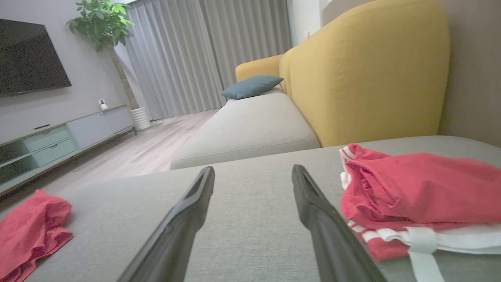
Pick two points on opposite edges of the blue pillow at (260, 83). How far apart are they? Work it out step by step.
True size ≈ 50.8 cm
Edge pixels: (226, 96), (279, 77)
Size in the image = √((279 - 226)² + (96 - 77)²) = 56 px
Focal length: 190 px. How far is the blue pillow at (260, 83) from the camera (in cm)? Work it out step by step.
Depth = focal length · true size / size in the image = 190 · 50.8 / 56 = 172.4 cm
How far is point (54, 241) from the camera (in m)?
0.30
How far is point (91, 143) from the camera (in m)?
2.25
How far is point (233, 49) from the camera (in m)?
3.40
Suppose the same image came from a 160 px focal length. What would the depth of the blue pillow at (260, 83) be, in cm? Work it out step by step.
Depth = focal length · true size / size in the image = 160 · 50.8 / 56 = 145.1 cm
